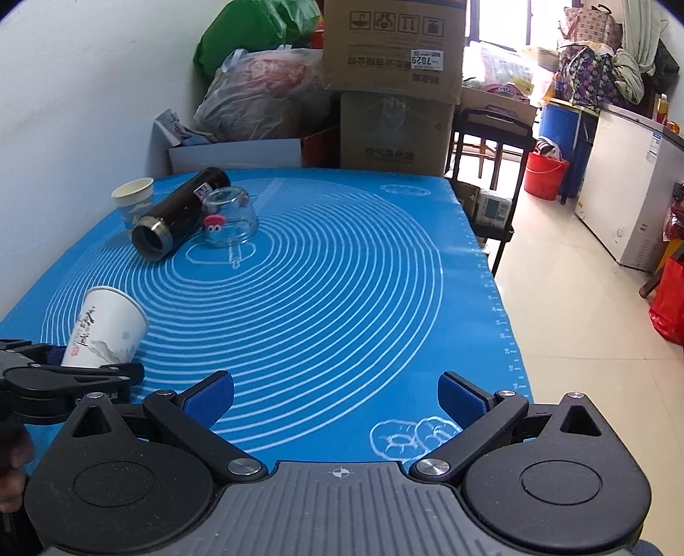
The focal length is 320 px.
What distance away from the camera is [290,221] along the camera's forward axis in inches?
18.14

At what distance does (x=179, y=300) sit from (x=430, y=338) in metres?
0.27

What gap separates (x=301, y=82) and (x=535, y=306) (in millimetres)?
1073

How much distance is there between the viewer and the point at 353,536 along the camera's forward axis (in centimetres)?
4.0

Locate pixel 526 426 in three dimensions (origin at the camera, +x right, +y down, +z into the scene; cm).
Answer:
(5.5, 3.8, 7.9)

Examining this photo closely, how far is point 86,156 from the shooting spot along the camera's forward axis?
43.7 cm

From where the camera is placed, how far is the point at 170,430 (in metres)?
0.07

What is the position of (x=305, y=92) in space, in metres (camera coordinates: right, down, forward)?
(-0.089, -0.495, 0.646)

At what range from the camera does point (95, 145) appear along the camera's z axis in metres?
0.45

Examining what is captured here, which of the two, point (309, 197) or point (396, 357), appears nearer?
point (396, 357)

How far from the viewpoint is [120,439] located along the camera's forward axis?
5.6 centimetres

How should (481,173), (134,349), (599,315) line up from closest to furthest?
(134,349) → (599,315) → (481,173)

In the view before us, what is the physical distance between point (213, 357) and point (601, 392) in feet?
3.52

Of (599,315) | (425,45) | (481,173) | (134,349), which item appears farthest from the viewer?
(481,173)

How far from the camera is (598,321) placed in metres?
0.97

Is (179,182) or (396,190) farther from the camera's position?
(179,182)

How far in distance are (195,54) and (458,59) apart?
75.9 centimetres

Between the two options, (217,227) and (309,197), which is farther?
(309,197)

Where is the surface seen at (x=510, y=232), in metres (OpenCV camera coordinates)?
(0.443, -0.176, 0.748)

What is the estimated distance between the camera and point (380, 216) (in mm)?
476

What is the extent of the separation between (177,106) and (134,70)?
208mm

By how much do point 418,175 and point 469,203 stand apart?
0.17 meters

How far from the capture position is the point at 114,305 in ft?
0.69
